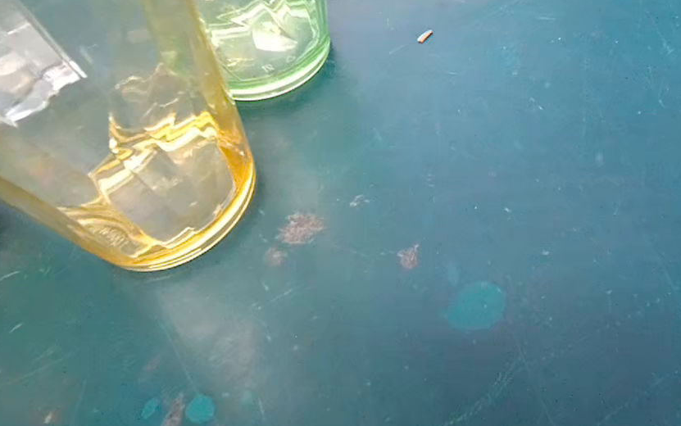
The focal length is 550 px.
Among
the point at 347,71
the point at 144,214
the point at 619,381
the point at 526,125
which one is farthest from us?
the point at 347,71

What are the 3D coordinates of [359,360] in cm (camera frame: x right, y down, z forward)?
(0.8, 4.2, 18.1)

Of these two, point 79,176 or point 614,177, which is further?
point 614,177

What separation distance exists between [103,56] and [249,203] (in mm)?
82

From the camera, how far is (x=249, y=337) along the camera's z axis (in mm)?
193

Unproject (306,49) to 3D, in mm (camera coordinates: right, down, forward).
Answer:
(-13, -66, 239)

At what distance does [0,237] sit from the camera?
237 mm

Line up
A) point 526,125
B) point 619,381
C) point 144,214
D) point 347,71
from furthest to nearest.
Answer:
point 347,71, point 526,125, point 144,214, point 619,381

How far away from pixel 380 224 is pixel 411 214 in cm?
1.2

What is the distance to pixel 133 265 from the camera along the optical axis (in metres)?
0.210

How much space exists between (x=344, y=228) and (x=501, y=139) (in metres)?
0.069

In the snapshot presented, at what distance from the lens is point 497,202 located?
0.646 feet

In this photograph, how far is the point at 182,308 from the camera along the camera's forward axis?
0.671 ft

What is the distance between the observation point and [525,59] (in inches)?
9.07

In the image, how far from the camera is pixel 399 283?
19.0 centimetres

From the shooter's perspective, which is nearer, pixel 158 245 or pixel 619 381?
pixel 619 381

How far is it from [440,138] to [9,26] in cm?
13.8

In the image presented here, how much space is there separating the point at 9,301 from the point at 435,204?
14.5 cm

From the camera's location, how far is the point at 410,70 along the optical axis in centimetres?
24.1

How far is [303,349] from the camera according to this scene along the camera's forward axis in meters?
0.187

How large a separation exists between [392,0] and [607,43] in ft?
0.351

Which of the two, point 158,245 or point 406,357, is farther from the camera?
point 158,245

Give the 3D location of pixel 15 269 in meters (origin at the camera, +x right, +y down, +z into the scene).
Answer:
(-0.106, 0.016, 0.227)
